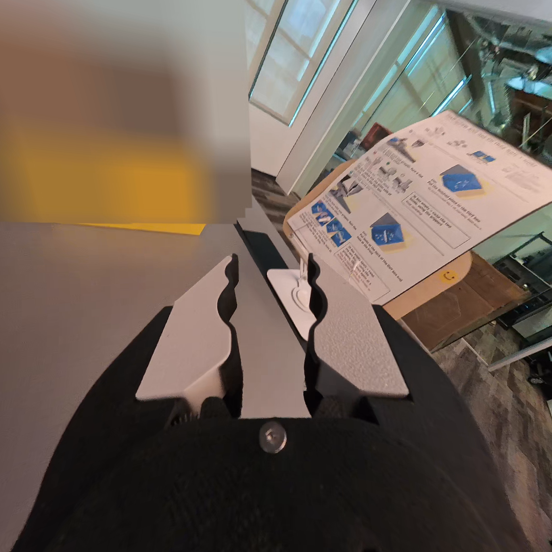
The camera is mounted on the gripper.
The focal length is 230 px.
- less depth (point (343, 104) vs point (69, 430)): point (69, 430)
- point (280, 193) z-depth (feet): 11.3
- point (522, 44) range from camera (feet): 8.1
- direct distance point (550, 526)–point (69, 430) (feet): 9.8
- point (487, 355) observed depth (feet): 10.9
- point (550, 526) observed depth (feet): 5.2
- point (108, 282) depth (feet): 1.3
